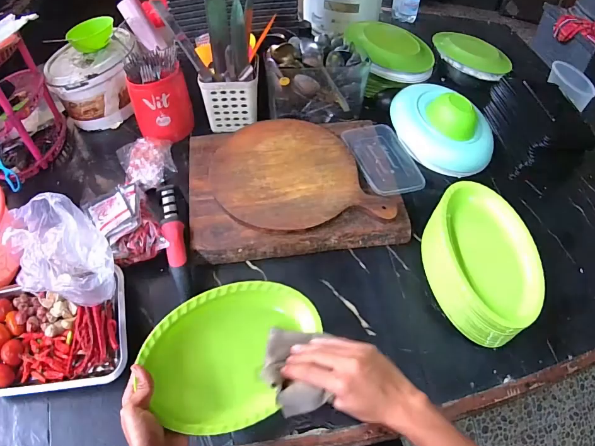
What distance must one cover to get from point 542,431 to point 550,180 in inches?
43.95

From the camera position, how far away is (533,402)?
1.283m

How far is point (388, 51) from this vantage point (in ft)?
2.723

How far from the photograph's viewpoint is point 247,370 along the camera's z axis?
0.442 m

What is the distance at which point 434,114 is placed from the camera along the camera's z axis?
729mm

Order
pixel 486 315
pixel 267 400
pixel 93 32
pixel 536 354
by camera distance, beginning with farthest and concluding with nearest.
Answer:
pixel 93 32 → pixel 536 354 → pixel 486 315 → pixel 267 400

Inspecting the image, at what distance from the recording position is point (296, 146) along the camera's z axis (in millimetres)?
720

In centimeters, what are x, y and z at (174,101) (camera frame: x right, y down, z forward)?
(-23.6, -24.7, 71.5)

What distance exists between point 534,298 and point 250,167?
52.0 centimetres

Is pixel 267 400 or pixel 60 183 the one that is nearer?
pixel 267 400

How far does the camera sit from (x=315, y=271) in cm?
63.3

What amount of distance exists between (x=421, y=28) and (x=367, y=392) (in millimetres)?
1088

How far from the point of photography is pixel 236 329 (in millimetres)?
458

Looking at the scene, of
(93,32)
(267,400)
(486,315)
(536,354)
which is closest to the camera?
(267,400)

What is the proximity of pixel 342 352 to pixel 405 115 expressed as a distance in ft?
1.756

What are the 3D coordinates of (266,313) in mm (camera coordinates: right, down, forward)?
(-39, 117, 488)

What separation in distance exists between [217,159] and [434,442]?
57.9 cm

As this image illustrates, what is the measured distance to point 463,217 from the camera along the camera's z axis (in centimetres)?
56.1

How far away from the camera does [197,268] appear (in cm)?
59.5

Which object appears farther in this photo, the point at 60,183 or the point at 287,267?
the point at 60,183

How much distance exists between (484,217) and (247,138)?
0.446 m

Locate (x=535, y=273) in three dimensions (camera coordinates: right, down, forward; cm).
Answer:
(36.5, 6.3, 50.5)

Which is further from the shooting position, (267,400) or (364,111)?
(364,111)
